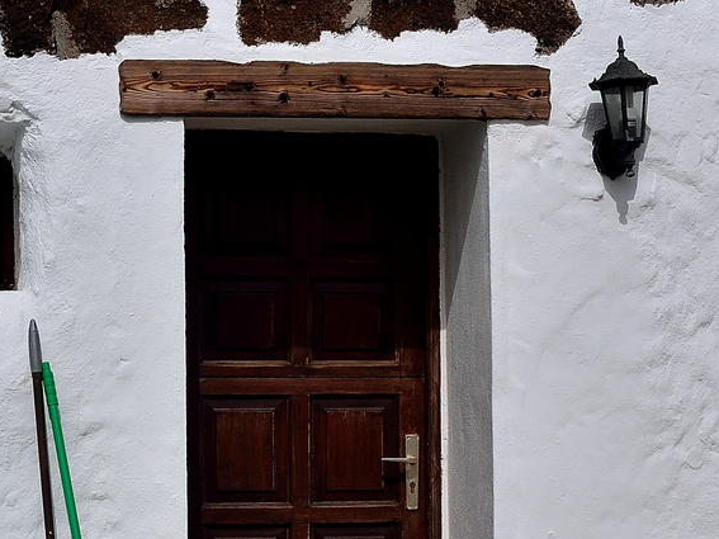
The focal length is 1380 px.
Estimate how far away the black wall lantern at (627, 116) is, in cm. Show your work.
Opposite edges: (622, 38), (597, 168)
True span ≈ 33.3 cm
Span in the image = √((622 − 597)² + (168 − 38)²) = 132 px
Depth = focal length × true span ÷ span in the image = 1380 × 33.3 ÷ 132 = 348.1 cm
